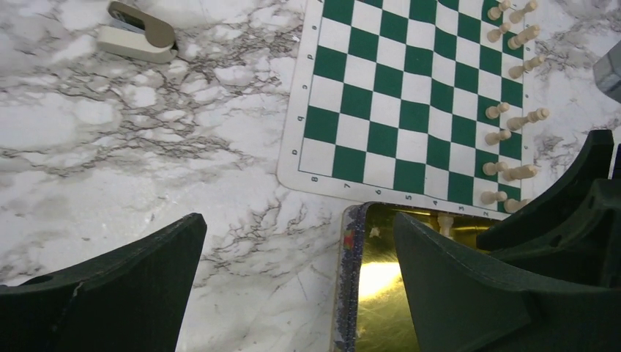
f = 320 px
Q1. depth from camera for the spot at [302, 218]
Tell me briefly.
A1. 328mm from the camera.

Q2. The spot at [302, 218] to the spot at [339, 210], how far? Tell me briefly.
A2. My estimate is 42mm.

Q3. depth from camera for the spot at [398, 133]
Tell me briefly.
A3. It's roughly 371mm from the lens.

Q4. the camera and the spot at [339, 210] less than 500mm apart? Write 1 for yes and 0 for no.
A4. 1

Q5. The spot at [136, 171] and the spot at [403, 263]: which is further from the camera? Tell me briefly.
A5. The spot at [136, 171], by depth.

